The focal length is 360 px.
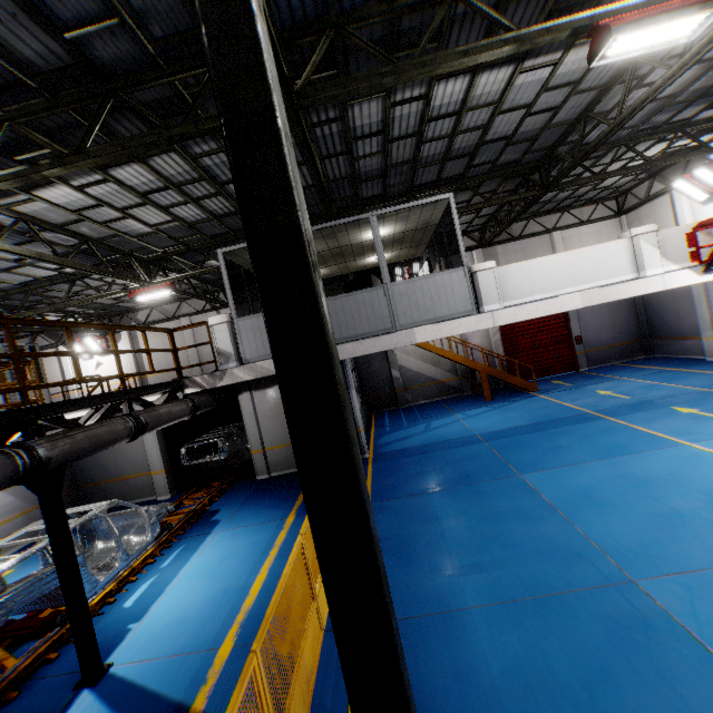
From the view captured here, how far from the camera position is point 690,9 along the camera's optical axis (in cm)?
511

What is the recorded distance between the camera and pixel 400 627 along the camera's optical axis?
5062 millimetres

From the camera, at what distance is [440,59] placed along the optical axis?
218 inches

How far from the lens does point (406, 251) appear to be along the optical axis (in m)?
13.2

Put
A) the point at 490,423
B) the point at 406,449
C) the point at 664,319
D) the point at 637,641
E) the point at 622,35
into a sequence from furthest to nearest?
the point at 664,319
the point at 490,423
the point at 406,449
the point at 622,35
the point at 637,641

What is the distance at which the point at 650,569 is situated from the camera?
16.8ft

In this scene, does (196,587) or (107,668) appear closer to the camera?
(107,668)

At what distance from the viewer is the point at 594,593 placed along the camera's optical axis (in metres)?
4.93

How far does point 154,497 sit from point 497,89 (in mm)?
16838

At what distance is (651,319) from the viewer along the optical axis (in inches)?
767

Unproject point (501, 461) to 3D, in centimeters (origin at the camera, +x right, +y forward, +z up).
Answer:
(410, 1005, -297)

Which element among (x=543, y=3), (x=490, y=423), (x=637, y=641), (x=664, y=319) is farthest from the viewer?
(x=664, y=319)

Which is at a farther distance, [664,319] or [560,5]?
[664,319]

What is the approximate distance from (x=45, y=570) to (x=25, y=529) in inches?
74.8

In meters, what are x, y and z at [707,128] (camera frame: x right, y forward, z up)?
(13.06, 13.24, 8.46)

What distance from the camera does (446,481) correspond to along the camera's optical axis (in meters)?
9.54

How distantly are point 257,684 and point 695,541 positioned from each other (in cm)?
649

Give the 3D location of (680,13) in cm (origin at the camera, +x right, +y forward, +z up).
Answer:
(465, 512, 492)

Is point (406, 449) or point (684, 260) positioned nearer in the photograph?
point (684, 260)

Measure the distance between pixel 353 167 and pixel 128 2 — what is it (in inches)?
248

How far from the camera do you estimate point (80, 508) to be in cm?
786

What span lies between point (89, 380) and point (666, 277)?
40.9 ft

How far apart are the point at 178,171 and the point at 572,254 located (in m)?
9.78
